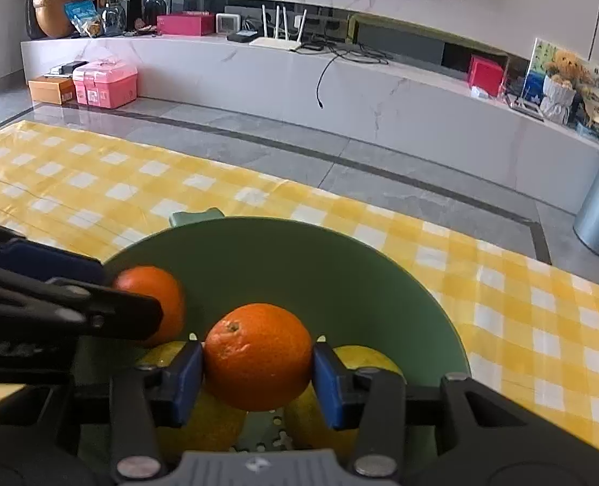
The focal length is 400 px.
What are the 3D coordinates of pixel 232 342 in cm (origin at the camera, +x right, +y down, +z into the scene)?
(-2.3, 3.4, 13.5)

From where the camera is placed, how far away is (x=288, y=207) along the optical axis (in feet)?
1.309

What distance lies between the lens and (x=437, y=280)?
13.48 inches

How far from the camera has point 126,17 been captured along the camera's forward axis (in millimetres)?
1733

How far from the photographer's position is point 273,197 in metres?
0.410

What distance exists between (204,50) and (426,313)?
165.5 cm

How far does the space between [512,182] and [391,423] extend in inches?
62.93

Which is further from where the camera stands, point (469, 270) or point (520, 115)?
point (520, 115)

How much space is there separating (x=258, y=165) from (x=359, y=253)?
3.733ft

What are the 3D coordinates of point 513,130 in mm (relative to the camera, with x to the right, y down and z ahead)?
(806, -419, 1316)

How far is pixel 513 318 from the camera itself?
314 mm

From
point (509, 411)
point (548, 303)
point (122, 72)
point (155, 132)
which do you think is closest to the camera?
point (509, 411)

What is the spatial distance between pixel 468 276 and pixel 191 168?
1.036 ft

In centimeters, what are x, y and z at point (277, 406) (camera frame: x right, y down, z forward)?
(-0.7, 5.8, 13.5)

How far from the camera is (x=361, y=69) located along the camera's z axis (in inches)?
55.08

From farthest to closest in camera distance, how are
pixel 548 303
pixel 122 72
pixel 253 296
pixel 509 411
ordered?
pixel 122 72 → pixel 548 303 → pixel 253 296 → pixel 509 411

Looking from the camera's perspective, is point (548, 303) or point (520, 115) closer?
point (548, 303)

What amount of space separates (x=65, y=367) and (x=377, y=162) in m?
1.437

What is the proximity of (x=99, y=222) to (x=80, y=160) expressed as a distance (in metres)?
0.146

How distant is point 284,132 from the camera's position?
155.5 centimetres

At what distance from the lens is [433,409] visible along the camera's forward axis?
8.9 cm

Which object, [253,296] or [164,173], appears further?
[164,173]

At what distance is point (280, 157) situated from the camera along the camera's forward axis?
4.550 feet
